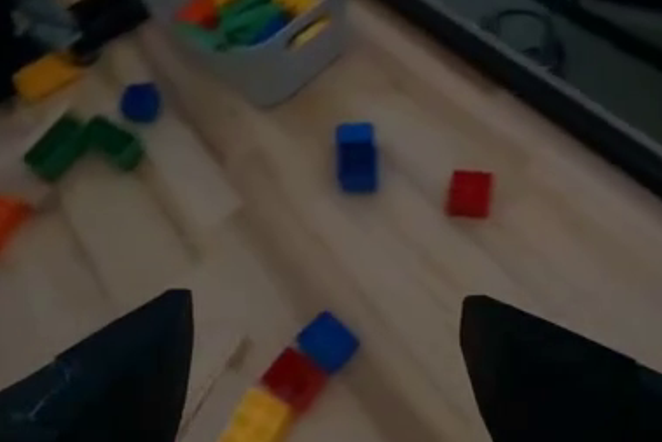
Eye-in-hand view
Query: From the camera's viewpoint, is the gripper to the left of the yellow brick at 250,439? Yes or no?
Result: No
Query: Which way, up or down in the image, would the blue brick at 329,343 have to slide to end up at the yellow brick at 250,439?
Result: down
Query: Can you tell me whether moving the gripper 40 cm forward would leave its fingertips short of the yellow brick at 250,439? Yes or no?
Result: No
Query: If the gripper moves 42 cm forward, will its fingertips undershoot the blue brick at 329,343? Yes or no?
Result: No
